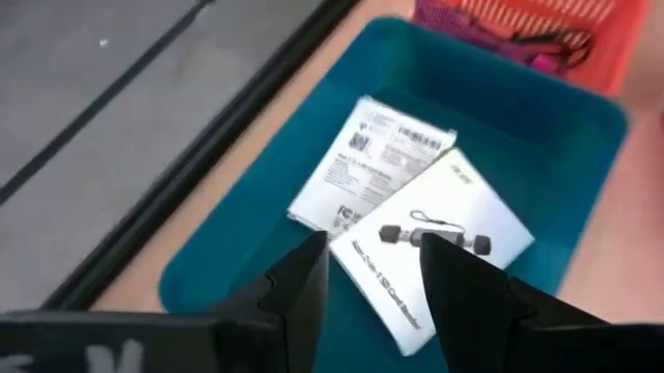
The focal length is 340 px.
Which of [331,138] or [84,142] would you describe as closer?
[331,138]

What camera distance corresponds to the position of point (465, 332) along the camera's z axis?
0.074m

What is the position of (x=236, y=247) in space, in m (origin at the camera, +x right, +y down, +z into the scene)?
(-0.072, 0.042, 0.243)

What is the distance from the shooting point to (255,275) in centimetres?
24.7

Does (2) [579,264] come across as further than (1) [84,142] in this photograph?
No

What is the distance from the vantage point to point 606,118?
8.44 inches

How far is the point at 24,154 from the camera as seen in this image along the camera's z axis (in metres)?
1.031

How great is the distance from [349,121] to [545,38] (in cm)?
19.0

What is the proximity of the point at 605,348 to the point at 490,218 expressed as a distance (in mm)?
207

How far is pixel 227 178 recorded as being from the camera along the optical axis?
280 millimetres

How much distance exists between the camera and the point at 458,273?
7.7cm

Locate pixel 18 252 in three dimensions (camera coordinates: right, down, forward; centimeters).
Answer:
(-86.0, 17.0, 90.3)

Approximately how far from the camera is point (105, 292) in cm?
25.1

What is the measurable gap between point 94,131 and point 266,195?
108.4cm

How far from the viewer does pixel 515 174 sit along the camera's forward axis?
265 millimetres

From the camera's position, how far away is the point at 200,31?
1187mm

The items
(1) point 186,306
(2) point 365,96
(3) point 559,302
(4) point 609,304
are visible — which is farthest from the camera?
(2) point 365,96

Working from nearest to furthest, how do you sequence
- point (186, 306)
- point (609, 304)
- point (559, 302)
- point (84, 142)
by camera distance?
1. point (559, 302)
2. point (186, 306)
3. point (609, 304)
4. point (84, 142)

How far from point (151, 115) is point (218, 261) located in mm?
998

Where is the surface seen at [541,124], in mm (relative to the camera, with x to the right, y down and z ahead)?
(156, -49, 252)

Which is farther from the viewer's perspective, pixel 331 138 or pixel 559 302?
pixel 331 138

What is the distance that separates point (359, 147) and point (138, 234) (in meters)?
0.185

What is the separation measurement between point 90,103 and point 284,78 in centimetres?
110.5
